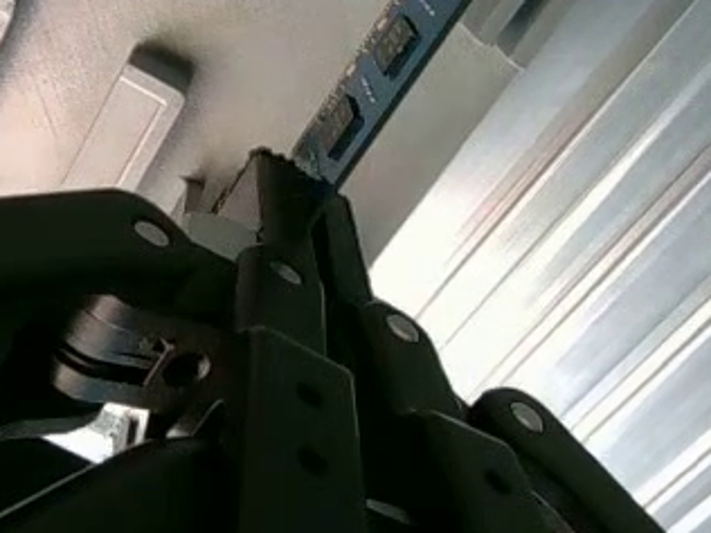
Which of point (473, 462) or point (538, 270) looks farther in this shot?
point (538, 270)

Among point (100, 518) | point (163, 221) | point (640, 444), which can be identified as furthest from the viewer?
point (640, 444)

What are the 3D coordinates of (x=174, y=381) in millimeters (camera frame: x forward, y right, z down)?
(113, -23, 15)

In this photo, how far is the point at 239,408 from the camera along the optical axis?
91 millimetres

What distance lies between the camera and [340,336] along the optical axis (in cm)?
13.1

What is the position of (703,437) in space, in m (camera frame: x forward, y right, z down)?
(0.317, 0.116, 0.058)

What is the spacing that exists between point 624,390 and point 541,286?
51 millimetres

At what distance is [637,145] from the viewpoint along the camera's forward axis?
0.262m

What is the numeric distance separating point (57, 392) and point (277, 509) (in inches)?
1.69

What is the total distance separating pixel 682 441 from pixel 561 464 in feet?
0.706

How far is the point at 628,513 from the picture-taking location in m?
0.118

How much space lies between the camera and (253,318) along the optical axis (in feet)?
0.358

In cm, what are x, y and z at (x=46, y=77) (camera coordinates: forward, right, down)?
(22.8, -8.2, -5.0)

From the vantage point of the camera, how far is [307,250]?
136 millimetres

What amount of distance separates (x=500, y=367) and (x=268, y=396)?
21.1 centimetres

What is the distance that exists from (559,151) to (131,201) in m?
0.166

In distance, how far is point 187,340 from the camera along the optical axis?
11.3 centimetres

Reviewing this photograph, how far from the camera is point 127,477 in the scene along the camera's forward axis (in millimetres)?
80

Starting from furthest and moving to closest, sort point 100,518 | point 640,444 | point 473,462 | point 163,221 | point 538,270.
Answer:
point 640,444 > point 538,270 > point 163,221 > point 473,462 > point 100,518

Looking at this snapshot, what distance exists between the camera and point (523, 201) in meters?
0.267

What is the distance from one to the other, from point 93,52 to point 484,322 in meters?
0.143

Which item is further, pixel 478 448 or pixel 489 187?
pixel 489 187

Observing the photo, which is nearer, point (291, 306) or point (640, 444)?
point (291, 306)
